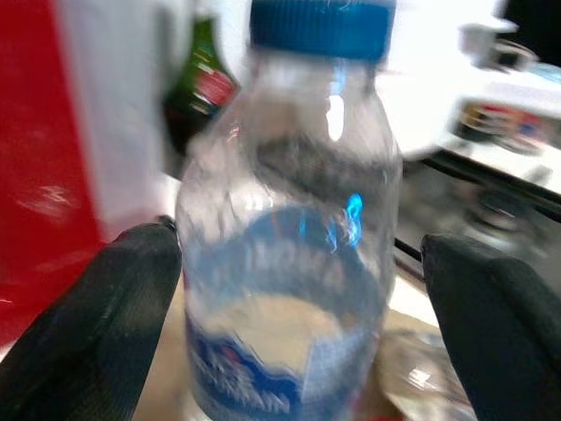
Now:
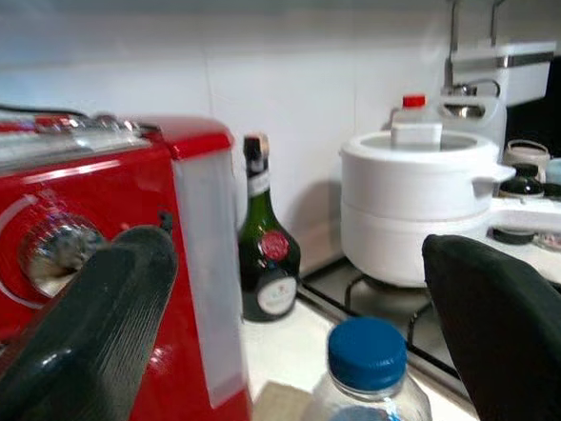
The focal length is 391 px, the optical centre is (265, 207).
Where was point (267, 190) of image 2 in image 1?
[212, 16]
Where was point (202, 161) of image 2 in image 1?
out of view
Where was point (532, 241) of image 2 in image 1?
[498, 140]
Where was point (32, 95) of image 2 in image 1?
out of view
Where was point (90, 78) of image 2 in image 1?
out of view
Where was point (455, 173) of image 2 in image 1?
[445, 16]
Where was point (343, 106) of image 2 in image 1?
out of view
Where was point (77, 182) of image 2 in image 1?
out of view
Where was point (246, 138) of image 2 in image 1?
out of view
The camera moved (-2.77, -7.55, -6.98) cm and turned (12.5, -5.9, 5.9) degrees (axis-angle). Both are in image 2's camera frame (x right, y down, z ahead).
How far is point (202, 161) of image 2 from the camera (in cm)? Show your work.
In image 1: out of view, so can't triangulate
Estimated depth ≈ 26.0 cm
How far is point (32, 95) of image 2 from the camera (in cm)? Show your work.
In image 1: out of view, so can't triangulate
Estimated depth ≈ 39.2 cm
